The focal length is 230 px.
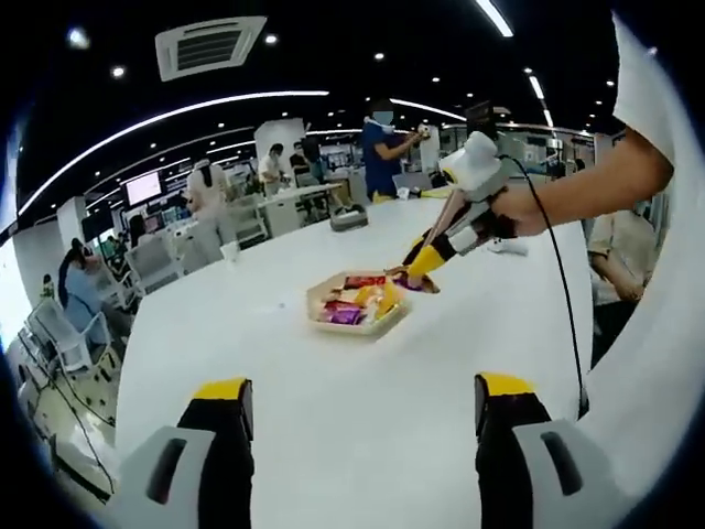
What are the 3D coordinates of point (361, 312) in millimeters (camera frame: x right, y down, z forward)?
(5, 75, 418)

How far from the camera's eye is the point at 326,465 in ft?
0.64

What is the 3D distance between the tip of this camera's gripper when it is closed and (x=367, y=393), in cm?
20.1

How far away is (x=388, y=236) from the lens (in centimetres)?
84.2

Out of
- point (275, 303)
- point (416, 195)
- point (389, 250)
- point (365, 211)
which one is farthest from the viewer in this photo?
point (416, 195)

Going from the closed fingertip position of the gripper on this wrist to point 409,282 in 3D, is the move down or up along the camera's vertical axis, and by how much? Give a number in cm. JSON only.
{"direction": "up", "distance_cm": 3.5}

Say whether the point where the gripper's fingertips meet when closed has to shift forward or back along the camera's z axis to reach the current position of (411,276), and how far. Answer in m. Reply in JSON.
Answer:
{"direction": "forward", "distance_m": 0.166}

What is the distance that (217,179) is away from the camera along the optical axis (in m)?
1.82

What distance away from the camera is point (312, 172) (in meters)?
3.86

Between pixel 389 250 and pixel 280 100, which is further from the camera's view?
pixel 280 100

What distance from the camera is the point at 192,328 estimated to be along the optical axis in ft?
1.51

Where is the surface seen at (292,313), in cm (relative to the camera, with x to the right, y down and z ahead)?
(-14.3, 9.1, 48.2)

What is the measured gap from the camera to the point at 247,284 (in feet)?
2.09

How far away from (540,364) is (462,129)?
243.17 inches

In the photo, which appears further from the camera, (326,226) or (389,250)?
(326,226)

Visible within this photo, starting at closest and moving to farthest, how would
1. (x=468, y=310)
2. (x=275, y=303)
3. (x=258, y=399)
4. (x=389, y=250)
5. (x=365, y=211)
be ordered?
(x=258, y=399) < (x=468, y=310) < (x=275, y=303) < (x=389, y=250) < (x=365, y=211)

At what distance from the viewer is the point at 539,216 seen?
0.740 ft

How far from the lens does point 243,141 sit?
4.96m

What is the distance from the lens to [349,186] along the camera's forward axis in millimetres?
4770

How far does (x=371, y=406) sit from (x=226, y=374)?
25.7 cm

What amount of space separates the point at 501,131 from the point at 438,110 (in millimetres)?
1765

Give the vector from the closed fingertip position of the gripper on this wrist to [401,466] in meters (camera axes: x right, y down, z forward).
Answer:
(0.049, 0.162, 0.061)

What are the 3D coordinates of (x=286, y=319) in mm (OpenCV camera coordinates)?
(-151, 101, 467)

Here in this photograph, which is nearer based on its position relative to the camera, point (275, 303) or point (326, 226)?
point (275, 303)

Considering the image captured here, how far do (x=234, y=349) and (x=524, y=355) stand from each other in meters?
0.52

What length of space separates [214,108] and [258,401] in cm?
508.4

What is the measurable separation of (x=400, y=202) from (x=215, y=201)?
5.620 feet
